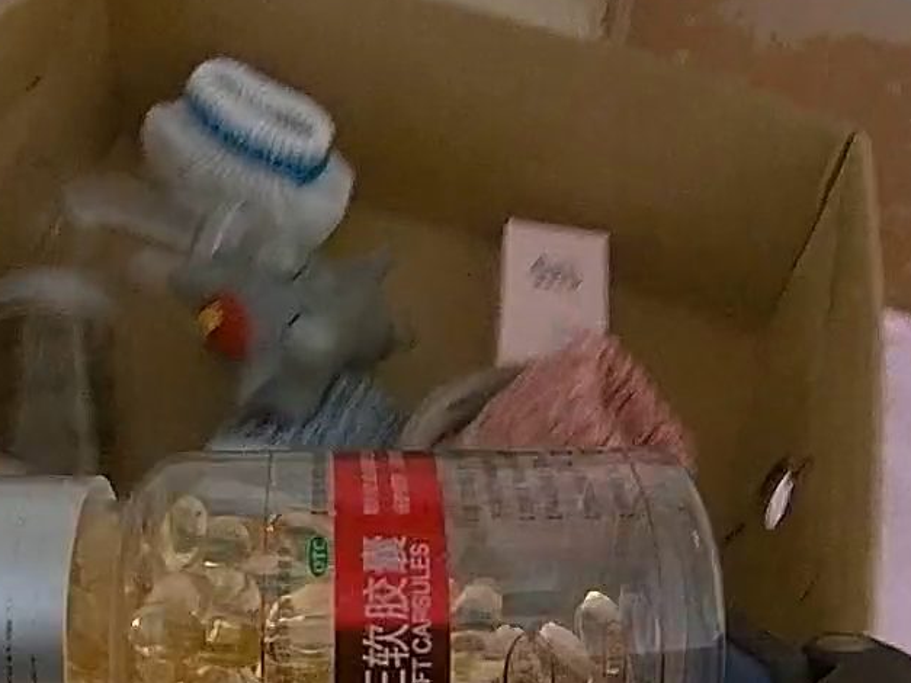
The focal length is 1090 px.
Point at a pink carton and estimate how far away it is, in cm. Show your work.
Pixel: (548, 282)
Endpoints: (499, 291), (609, 296)
Size in the image = √((609 - 499)² + (296 - 291)²) = 110 px
Actual size ≈ 4.0 cm
Depth = focal length × actual size / size in the image = 1090 × 4.0 / 110 = 39.6 cm
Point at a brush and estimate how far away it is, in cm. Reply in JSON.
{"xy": [257, 137], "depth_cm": 37.3}
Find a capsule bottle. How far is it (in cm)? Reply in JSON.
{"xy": [316, 629], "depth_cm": 10.6}
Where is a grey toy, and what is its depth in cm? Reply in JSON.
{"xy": [316, 318], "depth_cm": 32.0}
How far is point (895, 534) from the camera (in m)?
0.345
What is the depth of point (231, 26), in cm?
38.6
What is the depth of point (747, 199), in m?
0.359
